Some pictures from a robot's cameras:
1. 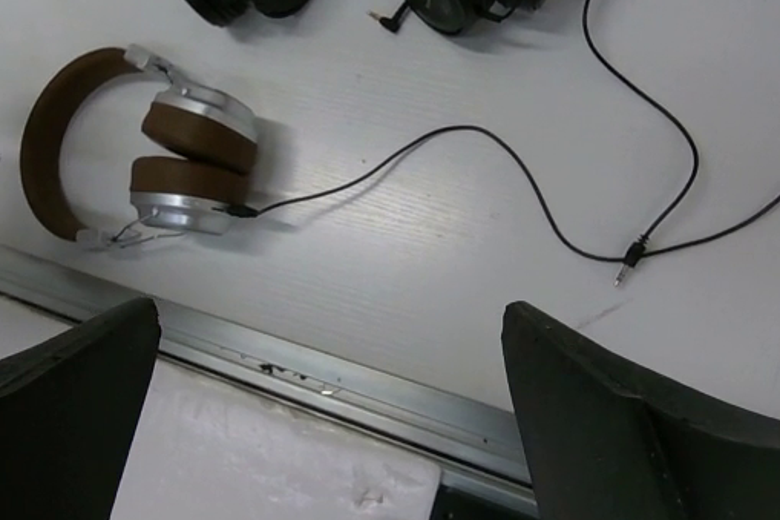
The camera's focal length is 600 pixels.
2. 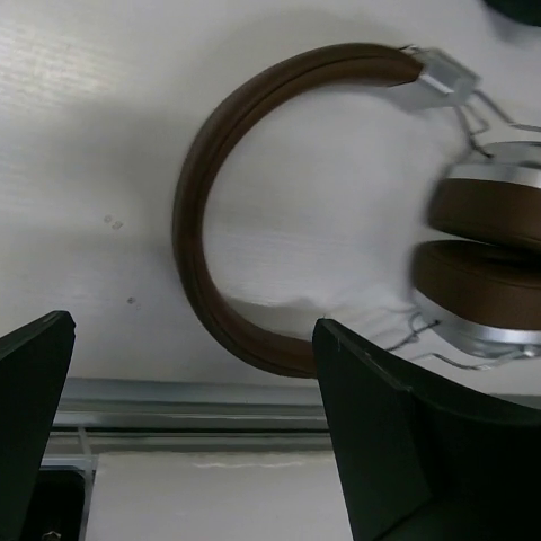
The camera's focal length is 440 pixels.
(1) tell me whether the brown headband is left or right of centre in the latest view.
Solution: right
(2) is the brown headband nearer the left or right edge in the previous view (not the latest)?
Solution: left
